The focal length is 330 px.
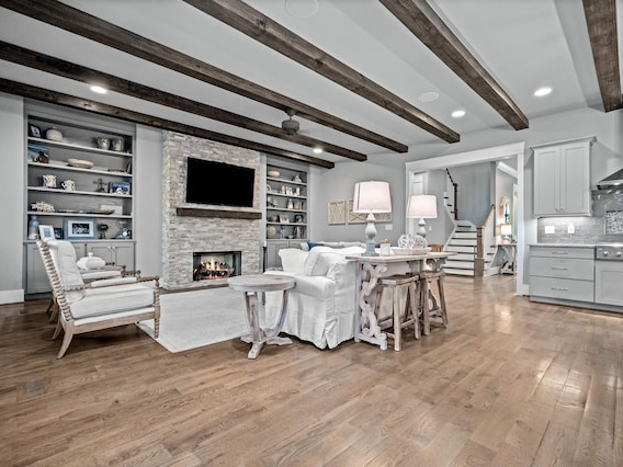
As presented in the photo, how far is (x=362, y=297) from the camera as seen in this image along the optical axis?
301cm

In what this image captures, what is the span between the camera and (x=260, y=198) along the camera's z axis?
24.5 feet

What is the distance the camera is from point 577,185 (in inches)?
181

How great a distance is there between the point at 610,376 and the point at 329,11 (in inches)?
137

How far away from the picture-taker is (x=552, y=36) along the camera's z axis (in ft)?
10.1

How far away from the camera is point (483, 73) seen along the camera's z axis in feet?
11.7

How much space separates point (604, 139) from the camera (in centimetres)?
454

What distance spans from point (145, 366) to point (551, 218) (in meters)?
5.75

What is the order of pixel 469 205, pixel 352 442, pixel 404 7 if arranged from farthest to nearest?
pixel 469 205 > pixel 404 7 > pixel 352 442

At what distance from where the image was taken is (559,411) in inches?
71.3

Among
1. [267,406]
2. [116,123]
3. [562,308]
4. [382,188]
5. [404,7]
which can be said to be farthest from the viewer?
[116,123]

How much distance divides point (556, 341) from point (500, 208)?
24.9 ft

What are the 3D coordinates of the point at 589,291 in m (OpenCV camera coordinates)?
(3.65, 0.76, 4.24)

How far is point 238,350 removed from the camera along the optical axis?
2.79m

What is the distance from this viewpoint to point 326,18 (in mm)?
2830

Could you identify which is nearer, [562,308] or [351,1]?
[351,1]

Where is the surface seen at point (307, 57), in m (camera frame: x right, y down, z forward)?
(-0.04, -1.74, 3.24)

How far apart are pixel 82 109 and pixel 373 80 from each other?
13.4ft

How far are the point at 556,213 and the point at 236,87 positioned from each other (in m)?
4.83

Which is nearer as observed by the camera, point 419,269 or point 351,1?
point 351,1

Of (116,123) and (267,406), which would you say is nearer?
(267,406)

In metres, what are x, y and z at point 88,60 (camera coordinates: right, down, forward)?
(-2.45, -1.90, 3.65)

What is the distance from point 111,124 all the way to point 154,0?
11.4ft
